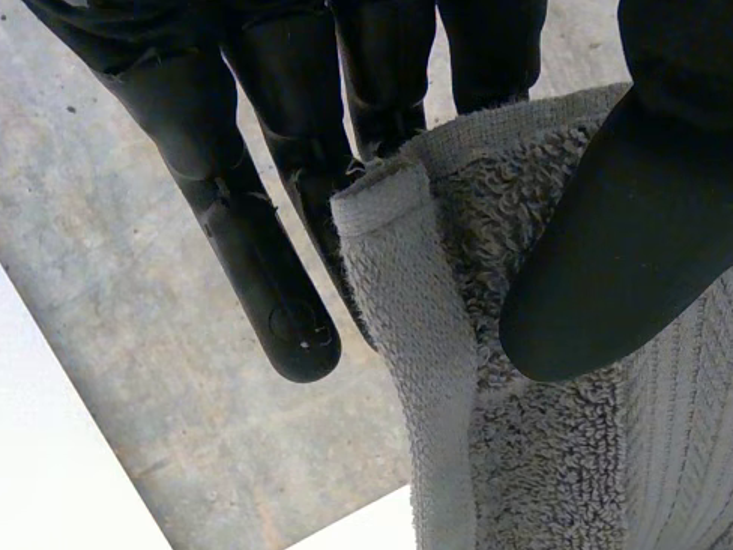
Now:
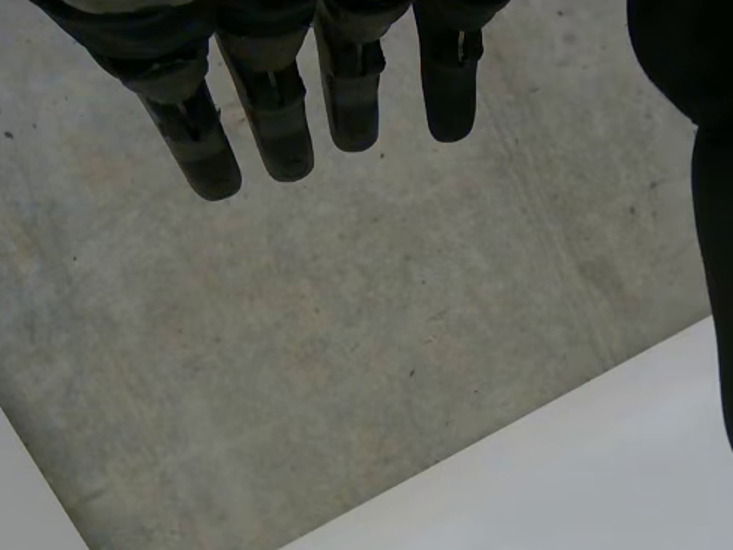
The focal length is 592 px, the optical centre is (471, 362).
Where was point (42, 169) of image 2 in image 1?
[103, 142]
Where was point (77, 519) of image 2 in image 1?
[142, 488]
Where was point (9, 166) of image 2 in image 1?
[73, 140]
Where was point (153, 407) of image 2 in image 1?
[212, 379]
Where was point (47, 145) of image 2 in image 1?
[107, 118]
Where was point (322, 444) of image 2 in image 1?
[378, 417]
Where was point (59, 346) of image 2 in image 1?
[122, 318]
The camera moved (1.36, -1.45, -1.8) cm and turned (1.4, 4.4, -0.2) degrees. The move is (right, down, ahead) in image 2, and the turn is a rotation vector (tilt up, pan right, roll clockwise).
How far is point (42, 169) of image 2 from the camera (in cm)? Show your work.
Same point in image 1: (103, 142)
Lens distortion: small
Corrected for the turn = (103, 142) rotated by (-1.4, -4.4, 0.2) degrees = (41, 146)
Disparity in y = 146 - 169 = -23 px
Pixels from centre = 146 - 362 = -216 px
Depth = (focal length · move down - pixels from centre · move ahead) / disparity = (592 · (-1.45) - (-216) · (-1.8)) / (-23) = (-858.4 - 388.8) / (-23) = -1247.2 / (-23) = 54.2 cm
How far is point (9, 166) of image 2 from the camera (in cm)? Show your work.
Same point in image 1: (73, 140)
Lens distortion: small
Corrected for the turn = (73, 140) rotated by (-1.4, -4.4, 0.2) degrees = (8, 143)
Disparity in y = 143 - 166 = -23 px
Pixels from centre = 143 - 362 = -219 px
Depth = (focal length · move down - pixels from centre · move ahead) / disparity = (592 · (-1.45) - (-219) · (-1.8)) / (-23) = (-858.4 - 394.2) / (-23) = -1252.6 / (-23) = 54.5 cm
